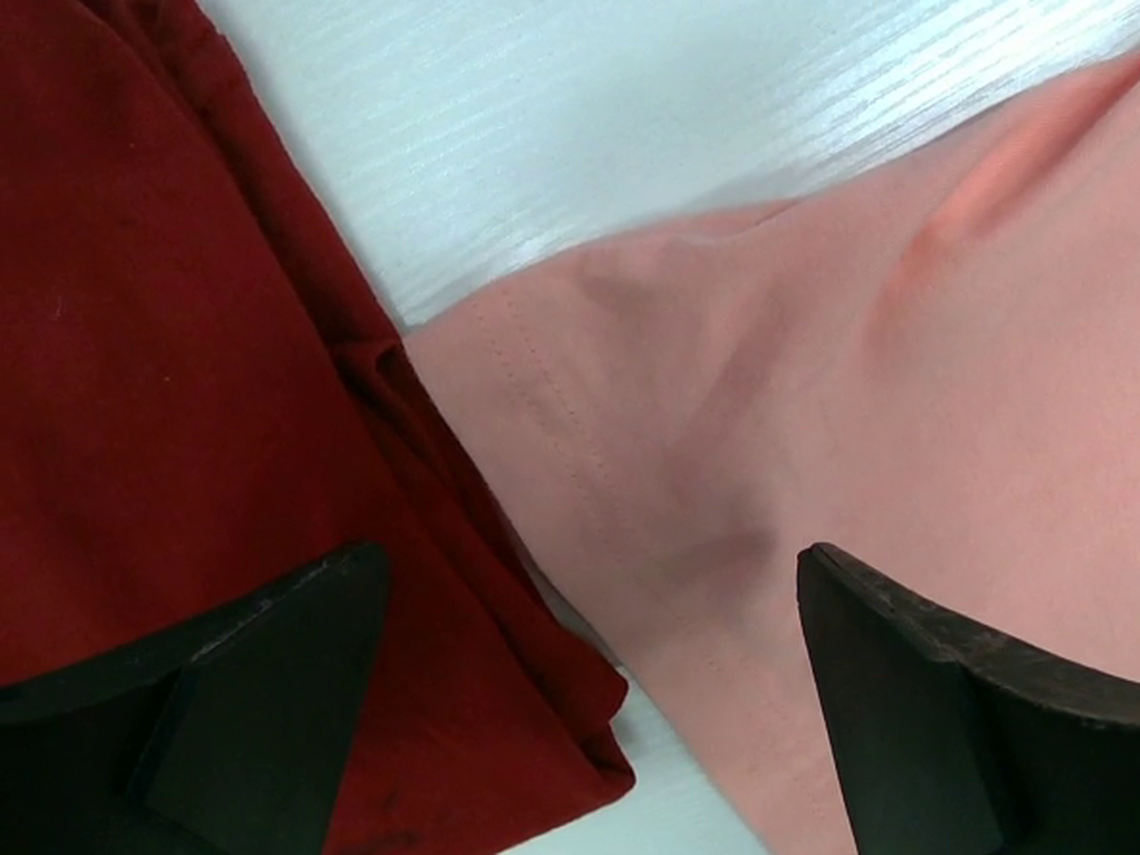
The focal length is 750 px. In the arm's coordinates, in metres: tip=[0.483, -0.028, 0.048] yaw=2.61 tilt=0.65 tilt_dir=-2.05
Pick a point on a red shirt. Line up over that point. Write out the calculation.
Red shirt: pixel (173, 384)
Spot straight below the gripper: (598, 511)
Error right in the image: about -0.080 m
Error up in the image: about 0.033 m
Image right, in the arm's axes = (cos(yaw), sin(yaw)) = (cos(2.61), sin(2.61)) = (-0.862, 0.507)
Image up, in the arm's axes = (-sin(yaw), cos(yaw)) = (-0.507, -0.862)
Move = error right * image right + error up * image up = -0.080 * (-0.862, 0.507) + 0.033 * (-0.507, -0.862) = (0.052, -0.069) m
Goal = tip + move = (0.483, -0.028) + (0.052, -0.069) = (0.535, -0.097) m
Distance to move = sqrt(0.052^2 + (-0.069)^2) = 0.086 m
Already lined up (within 0.02 m)? 0.086 >= 0.02, so no
